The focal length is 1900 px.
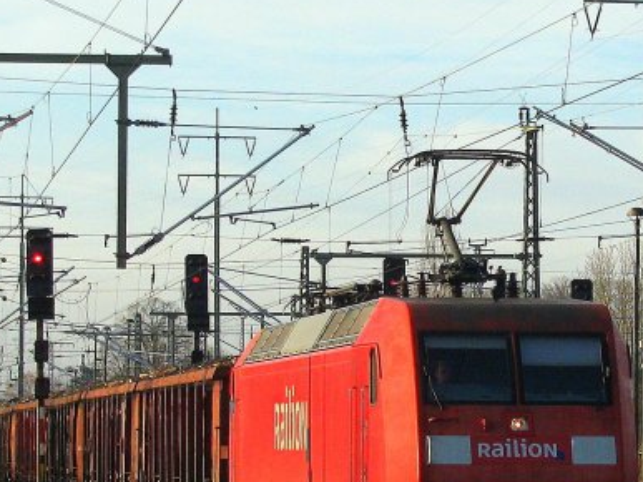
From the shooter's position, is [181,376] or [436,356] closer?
[436,356]

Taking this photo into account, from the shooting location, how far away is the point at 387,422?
57.5 feet

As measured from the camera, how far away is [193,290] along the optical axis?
34840mm

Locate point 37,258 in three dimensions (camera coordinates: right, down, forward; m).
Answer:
(-4.28, 0.27, 29.18)

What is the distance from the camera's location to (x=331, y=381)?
19880 mm

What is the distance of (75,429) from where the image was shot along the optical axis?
149 ft

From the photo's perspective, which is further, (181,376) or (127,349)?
(127,349)

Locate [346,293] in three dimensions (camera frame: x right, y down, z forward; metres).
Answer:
(0.28, 0.59, 21.61)

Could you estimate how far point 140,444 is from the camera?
3564 cm

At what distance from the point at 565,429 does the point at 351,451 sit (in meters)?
2.53

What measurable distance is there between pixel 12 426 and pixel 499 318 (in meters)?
39.8

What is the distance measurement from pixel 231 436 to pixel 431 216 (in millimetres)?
4355

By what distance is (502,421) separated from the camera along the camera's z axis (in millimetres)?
17103

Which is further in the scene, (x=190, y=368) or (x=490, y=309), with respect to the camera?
(x=190, y=368)

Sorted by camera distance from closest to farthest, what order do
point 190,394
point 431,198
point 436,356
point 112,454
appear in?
point 436,356 → point 431,198 → point 190,394 → point 112,454

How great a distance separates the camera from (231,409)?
86.4ft

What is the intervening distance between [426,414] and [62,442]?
1226 inches

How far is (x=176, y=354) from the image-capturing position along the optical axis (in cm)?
7327

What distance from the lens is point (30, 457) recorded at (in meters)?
51.1

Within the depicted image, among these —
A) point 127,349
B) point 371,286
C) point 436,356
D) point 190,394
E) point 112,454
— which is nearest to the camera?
point 436,356

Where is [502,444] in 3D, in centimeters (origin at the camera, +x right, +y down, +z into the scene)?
(163, 183, 1707)

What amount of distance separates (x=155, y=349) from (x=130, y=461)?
35.2 metres

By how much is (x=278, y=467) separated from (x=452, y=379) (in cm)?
601
